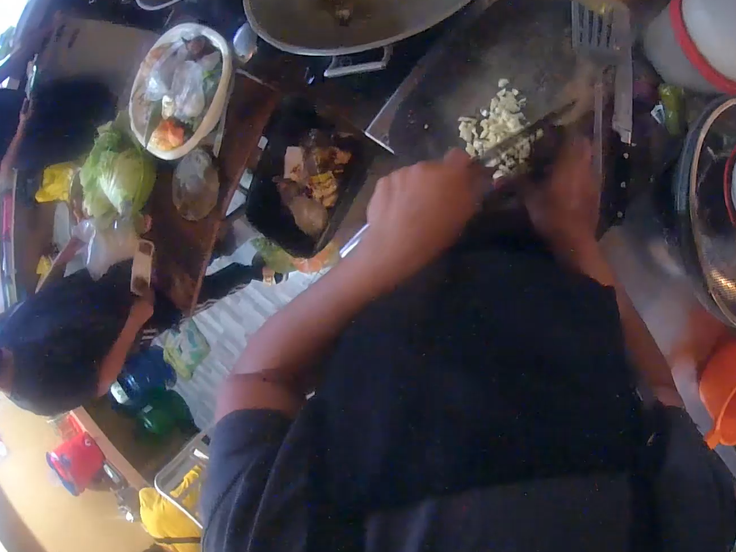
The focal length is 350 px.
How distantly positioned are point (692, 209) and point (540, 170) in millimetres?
191

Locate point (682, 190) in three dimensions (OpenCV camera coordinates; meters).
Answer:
(0.349, -0.108, 0.266)

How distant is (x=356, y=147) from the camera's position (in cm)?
100.1

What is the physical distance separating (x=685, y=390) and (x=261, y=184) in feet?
4.070

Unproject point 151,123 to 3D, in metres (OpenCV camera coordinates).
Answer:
(-0.501, -0.348, 0.627)

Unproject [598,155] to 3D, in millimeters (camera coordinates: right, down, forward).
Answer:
(268, -151, 332)

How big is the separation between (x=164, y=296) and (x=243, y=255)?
29.43 inches

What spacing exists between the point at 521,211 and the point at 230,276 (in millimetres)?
1579

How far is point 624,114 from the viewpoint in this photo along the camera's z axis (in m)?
0.310

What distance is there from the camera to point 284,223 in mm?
1070

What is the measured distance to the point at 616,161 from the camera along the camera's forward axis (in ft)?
1.079

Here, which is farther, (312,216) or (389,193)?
(312,216)

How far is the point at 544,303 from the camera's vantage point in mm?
290

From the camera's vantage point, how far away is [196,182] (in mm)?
780

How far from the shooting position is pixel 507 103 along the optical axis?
0.359 meters

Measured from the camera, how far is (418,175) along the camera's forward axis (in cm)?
28.4

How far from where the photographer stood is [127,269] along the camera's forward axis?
892 millimetres

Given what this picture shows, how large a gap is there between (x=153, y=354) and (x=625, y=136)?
2.340 meters

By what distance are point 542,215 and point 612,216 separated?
3.94 inches
